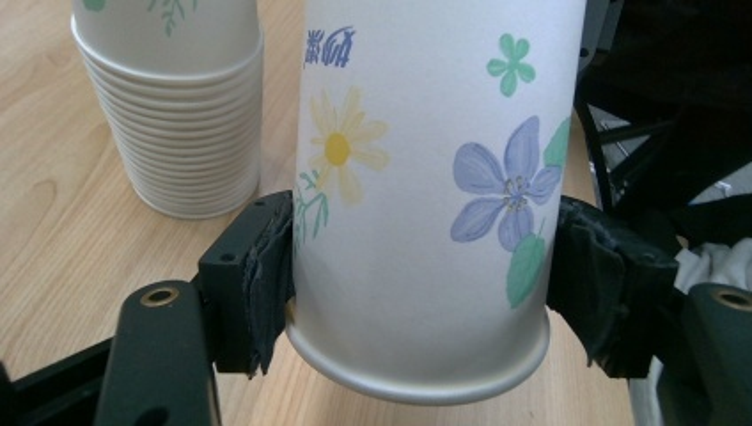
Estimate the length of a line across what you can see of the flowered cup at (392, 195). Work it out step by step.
Real size ≈ 5.5 cm
Opposite edges: (295, 190), (557, 205)
Apparent size = √((557 - 295)² + (205 - 190)²) = 262 px
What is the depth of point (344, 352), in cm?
7.9
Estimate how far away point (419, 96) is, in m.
0.065
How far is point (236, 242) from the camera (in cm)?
7.6
